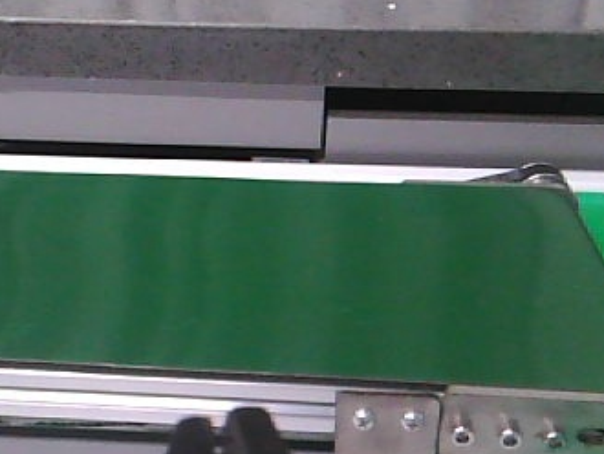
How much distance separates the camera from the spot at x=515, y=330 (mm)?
330 millimetres
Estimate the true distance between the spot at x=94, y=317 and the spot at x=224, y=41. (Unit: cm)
29.3 centimetres
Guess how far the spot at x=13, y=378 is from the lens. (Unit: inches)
11.7 inches
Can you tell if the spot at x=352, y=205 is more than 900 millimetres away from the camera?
no
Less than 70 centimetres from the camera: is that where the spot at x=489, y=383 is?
yes
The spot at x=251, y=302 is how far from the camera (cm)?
33.8 centimetres
